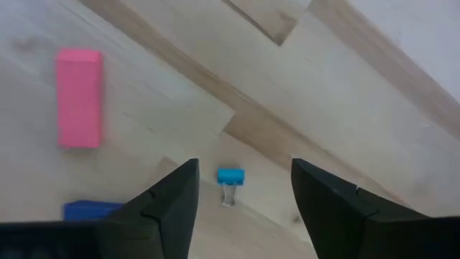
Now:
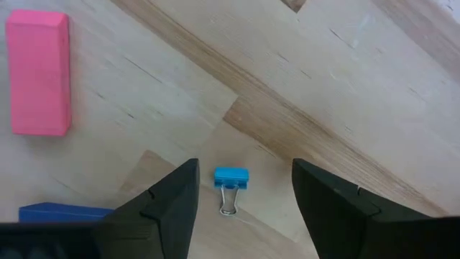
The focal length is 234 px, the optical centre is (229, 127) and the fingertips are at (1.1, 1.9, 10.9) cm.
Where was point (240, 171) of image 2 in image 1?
[237, 171]
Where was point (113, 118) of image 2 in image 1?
[136, 132]
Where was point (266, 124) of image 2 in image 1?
[258, 134]
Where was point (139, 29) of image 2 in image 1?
[155, 61]
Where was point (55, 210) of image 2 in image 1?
[91, 206]
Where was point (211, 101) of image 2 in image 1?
[213, 116]
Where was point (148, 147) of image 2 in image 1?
[164, 154]
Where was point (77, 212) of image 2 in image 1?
[109, 207]
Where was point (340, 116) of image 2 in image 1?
[314, 126]
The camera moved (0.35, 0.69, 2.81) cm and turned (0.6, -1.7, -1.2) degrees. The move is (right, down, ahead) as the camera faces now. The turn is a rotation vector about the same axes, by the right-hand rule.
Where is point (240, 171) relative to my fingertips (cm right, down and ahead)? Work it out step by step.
In image 1: (237, 171)
Lens distortion: small
With the camera's turn undone = (237, 171) rotated by (-0.6, 1.7, 1.2) degrees = (243, 174)
Shift in x = 243 - 240 = 3 px, too small to triangulate
Depth ≈ 10.8 cm
Right of the camera = (x - centre x) × depth / focal length = (240 - 229) × 10.8 / 234 = 0.5 cm
Down from the camera = (y - centre y) × depth / focal length = (171 - 127) × 10.8 / 234 = 2.0 cm
From the fingertips = (right, down, depth) - fingertips = (0.5, 2.0, 10.8) - (1.1, 1.9, 10.9) = (-0.6, 0.1, -0.1) cm
Between the fingers? yes
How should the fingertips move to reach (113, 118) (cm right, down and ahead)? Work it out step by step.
In image 1: (136, 132)
Lens distortion: small
With the camera's turn undone = (136, 132) rotated by (-0.6, 1.7, 1.2) degrees = (144, 133)
Shift in x = 144 - 113 = 31 px
Pixels from centre = 144 - 229 = -85 px
Depth = (focal length × move right - pixels from centre × move ahead) / shift = (234 × 0.35 - (-85) × 2.81) / 31 = (81.9 - (-238.85)) / 31 = 320.75 / 31 = 10.3 cm
Right of the camera = (x - centre x) × depth / focal length = (113 - 229) × 10.3 / 234 = -5.1 cm
Down from the camera = (y - centre y) × depth / focal length = (118 - 127) × 10.3 / 234 = -0.4 cm
From the fingertips = (right, down, depth) - fingertips = (-5.1, -0.4, 10.3) - (1.1, 1.9, 10.9) = (-6.2, -2.3, -0.6) cm
Between the fingers? no
